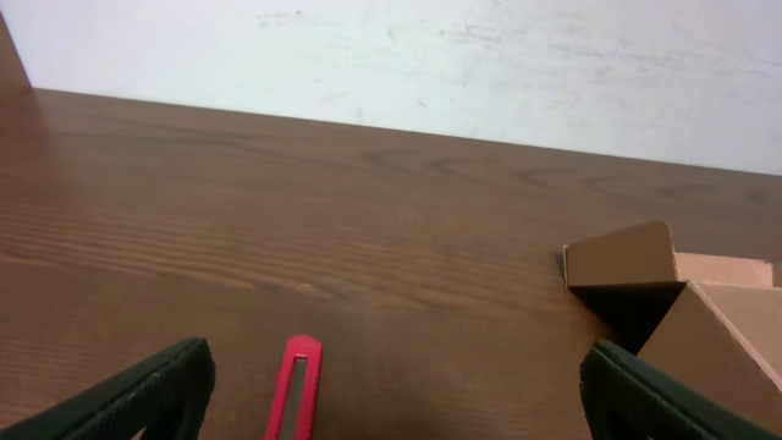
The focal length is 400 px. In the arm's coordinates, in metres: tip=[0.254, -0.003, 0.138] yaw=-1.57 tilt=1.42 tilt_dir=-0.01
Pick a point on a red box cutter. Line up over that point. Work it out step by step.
Red box cutter: pixel (291, 416)
Spot straight below the gripper: below the image
Error right in the image ≈ -0.044 m
Error up in the image ≈ 0.065 m
Image right, in the arm's axes = (cos(yaw), sin(yaw)) = (cos(-1.57), sin(-1.57)) = (0.001, -1.000)
Image up, in the arm's axes = (-sin(yaw), cos(yaw)) = (1.000, 0.001)
Move = error right * image right + error up * image up = -0.044 * (0.001, -1.000) + 0.065 * (1.000, 0.001) = (0.065, 0.044) m
New position = tip + move = (0.254, -0.003) + (0.065, 0.044) = (0.319, 0.041) m
Distance to move = sqrt(0.065^2 + 0.044^2) = 0.078 m
Lined up already (within 0.02 m)? 0.078 >= 0.02, so no
